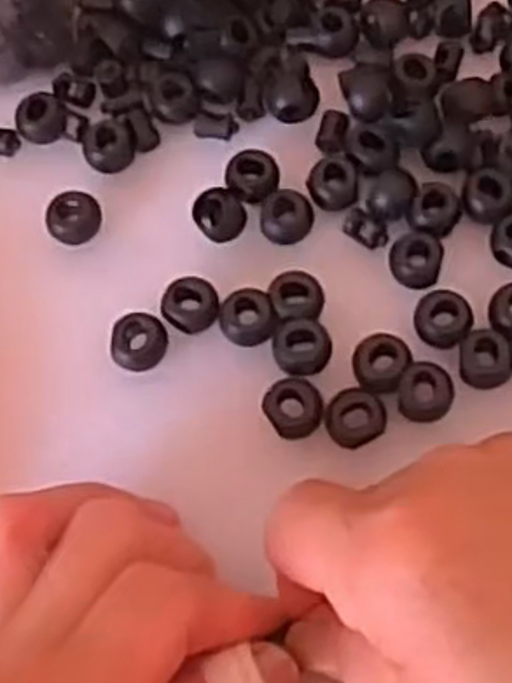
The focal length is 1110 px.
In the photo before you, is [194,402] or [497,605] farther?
[194,402]

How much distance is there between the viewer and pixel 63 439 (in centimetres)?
33.9

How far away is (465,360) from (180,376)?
0.09 metres

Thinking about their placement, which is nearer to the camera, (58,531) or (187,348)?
(58,531)

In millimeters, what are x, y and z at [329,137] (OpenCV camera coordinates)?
(24, -68, 361)

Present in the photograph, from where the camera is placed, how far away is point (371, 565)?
0.790ft

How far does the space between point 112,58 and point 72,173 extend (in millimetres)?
42

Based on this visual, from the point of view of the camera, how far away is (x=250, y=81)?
0.37 metres

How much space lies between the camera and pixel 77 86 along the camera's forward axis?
0.38 meters

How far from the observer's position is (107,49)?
1.230ft

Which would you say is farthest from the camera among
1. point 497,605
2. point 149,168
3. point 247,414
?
point 149,168

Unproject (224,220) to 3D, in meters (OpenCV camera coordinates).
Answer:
(-0.010, -0.039, 0.352)

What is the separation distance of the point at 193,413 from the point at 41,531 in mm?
63

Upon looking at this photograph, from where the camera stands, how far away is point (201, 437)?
0.34 meters

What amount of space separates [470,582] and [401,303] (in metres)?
0.13

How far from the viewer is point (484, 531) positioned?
238 mm

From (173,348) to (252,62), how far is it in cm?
10.5

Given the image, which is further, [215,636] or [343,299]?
[343,299]

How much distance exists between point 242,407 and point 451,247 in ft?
0.28

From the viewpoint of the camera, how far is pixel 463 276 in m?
0.35

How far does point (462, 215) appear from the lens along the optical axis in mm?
352

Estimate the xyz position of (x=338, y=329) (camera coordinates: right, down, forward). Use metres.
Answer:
(0.025, -0.004, 0.341)

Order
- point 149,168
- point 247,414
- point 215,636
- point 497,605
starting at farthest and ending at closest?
point 149,168 > point 247,414 > point 215,636 > point 497,605
